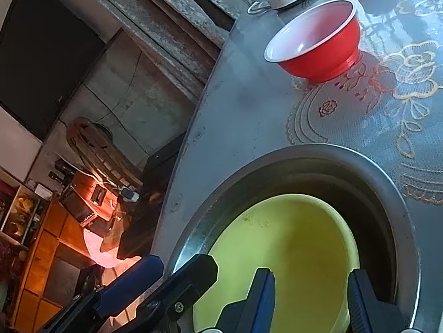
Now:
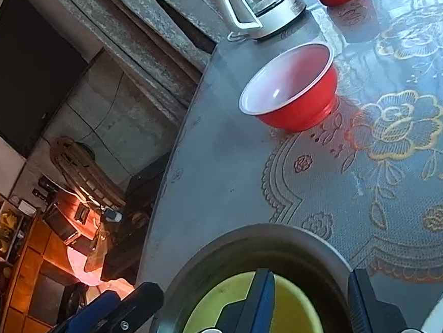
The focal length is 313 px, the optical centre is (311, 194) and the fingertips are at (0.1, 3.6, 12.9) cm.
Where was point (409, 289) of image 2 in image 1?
[440, 213]
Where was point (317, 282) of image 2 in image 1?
[351, 201]
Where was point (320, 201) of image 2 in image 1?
[346, 138]
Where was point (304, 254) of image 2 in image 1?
[335, 169]
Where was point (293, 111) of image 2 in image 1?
[318, 59]
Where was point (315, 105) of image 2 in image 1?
[339, 55]
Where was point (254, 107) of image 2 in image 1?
[279, 57]
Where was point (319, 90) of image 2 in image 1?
[343, 39]
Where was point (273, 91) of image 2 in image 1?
[298, 45]
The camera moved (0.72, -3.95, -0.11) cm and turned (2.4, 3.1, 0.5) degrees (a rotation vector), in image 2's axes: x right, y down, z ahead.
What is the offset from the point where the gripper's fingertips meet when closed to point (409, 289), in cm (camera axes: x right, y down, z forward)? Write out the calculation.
Same point in image 1: (440, 213)
Lens distortion: too large to triangulate
Depth by eye ≈ 17.5 cm
Right of the camera ≈ 5.8 cm
Down from the camera ≈ 5.7 cm
Offset = (right, down, depth) - fingertips = (5.8, 5.7, 17.5) - (0.1, 3.6, 12.9) = (5.7, 2.1, 4.6) cm
Between the fingers? no
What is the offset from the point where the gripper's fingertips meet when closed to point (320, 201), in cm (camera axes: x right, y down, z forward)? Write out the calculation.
Same point in image 1: (346, 138)
Lens distortion: small
Corrected for the turn = (346, 138) rotated by (-2.4, -3.1, -0.5) degrees = (328, 151)
Disparity in y = 151 - 201 = -50 px
Pixels from centre = 151 - 194 = -43 px
Depth = (focal length × move down - pixels from centre × move ahead) / disparity = (313 × (-3.95) - (-43) × (-0.11)) / (-50) = (-1236.35 - 4.73) / (-50) = -1241.08 / (-50) = 24.8 cm
Right of the camera = (x - centre x) × depth / focal length = (320 - 311) × 24.8 / 313 = 0.7 cm
Down from the camera = (y - centre y) × depth / focal length = (201 - 194) × 24.8 / 313 = 0.6 cm
Offset = (right, down, depth) - fingertips = (0.7, 0.6, 24.8) - (0.1, 3.6, 12.9) = (0.6, -3.0, 11.9) cm
Between the fingers? no
